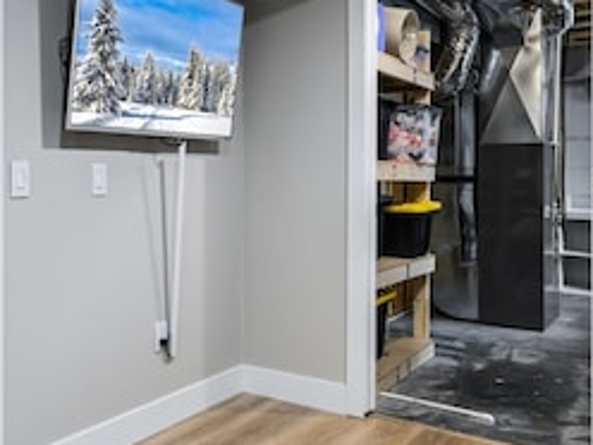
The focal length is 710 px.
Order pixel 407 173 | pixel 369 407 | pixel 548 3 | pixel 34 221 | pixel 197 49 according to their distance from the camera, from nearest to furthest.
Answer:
pixel 34 221 < pixel 197 49 < pixel 369 407 < pixel 407 173 < pixel 548 3

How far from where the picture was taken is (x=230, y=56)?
309 cm

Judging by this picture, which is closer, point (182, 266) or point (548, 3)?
point (182, 266)

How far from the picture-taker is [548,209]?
19.1 feet

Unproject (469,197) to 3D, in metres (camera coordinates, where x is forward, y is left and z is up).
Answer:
(6.01, -1.30, 0.22)

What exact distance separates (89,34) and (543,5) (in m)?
4.14

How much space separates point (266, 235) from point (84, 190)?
46.4 inches

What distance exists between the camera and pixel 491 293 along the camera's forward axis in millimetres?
5888

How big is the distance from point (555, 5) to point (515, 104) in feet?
2.44

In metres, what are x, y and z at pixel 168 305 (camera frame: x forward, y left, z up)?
(3.04, 0.55, -0.35)

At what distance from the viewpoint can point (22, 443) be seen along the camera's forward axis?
233 centimetres

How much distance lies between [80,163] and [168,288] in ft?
2.47

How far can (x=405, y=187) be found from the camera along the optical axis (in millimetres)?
4827

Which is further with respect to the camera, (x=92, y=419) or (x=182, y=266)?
(x=182, y=266)

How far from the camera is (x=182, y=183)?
3056mm

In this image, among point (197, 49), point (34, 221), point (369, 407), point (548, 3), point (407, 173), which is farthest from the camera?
point (548, 3)

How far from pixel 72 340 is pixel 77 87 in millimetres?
919

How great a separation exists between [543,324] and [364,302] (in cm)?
277

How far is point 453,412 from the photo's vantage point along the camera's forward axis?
3567 mm

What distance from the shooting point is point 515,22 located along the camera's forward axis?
5.78 m

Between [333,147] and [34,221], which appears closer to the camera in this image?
[34,221]

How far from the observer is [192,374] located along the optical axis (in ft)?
10.6

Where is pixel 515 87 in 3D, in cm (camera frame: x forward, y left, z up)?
(575, -158, 104)
